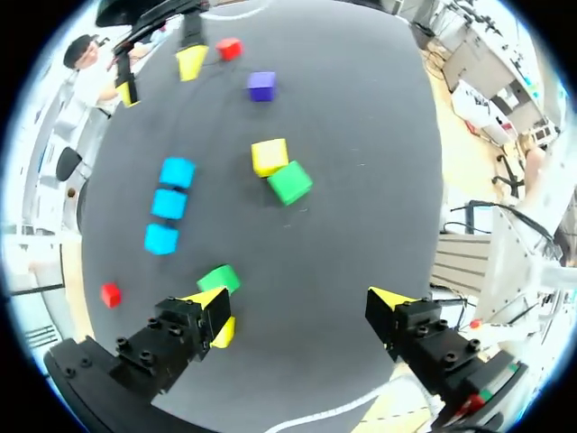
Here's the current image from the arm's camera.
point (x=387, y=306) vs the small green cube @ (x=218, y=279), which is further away the small green cube @ (x=218, y=279)
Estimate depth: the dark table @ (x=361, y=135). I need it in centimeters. approximately 21.2 centimeters
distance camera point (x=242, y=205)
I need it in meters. approximately 0.212 meters
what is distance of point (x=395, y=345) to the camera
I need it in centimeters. approximately 6.3 centimeters
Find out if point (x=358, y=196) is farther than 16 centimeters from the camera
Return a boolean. true
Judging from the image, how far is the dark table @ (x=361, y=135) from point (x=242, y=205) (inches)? approximately 6.6 inches
